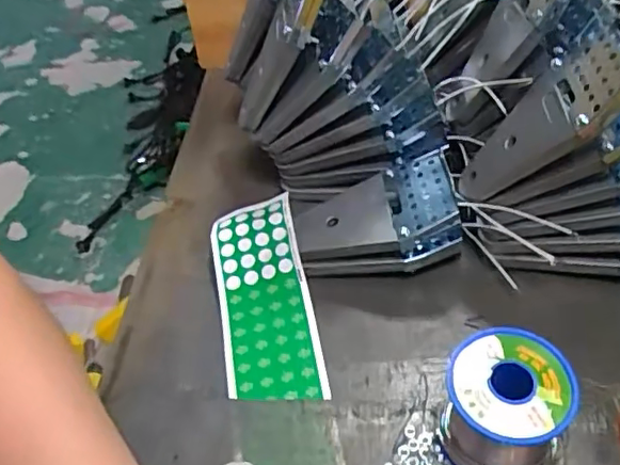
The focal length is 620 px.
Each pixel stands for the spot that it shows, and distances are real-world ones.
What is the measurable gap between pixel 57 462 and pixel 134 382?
14.1 cm

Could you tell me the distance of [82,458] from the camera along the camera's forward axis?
0.28 metres

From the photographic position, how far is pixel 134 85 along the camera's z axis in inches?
90.52

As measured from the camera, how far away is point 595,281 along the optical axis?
0.43m

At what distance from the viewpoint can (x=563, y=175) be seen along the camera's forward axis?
14.54 inches

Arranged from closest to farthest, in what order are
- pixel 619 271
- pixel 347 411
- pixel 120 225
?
pixel 347 411
pixel 619 271
pixel 120 225

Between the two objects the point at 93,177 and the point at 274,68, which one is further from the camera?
the point at 93,177

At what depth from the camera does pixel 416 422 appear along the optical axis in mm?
363

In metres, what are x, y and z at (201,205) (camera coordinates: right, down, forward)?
(-0.088, -0.024, 0.530)

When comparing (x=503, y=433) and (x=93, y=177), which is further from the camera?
(x=93, y=177)

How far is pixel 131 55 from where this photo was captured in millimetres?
2553

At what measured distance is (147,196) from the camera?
1.81 meters

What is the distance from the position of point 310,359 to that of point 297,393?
0.02 metres

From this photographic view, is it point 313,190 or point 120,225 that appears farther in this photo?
point 120,225

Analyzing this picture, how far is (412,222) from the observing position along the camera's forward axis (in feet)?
1.35

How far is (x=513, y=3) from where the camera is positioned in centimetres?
42.0

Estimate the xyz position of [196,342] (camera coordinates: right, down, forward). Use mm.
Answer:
(-73, 73, 425)

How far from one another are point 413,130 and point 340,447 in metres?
0.23

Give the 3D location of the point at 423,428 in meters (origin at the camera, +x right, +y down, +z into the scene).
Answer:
(0.068, 0.115, 0.360)

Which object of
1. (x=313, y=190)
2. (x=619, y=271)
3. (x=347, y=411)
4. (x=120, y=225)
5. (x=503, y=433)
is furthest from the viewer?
(x=120, y=225)

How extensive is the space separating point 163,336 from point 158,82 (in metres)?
1.92

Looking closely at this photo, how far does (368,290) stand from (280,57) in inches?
6.84

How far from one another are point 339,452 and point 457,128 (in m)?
0.25
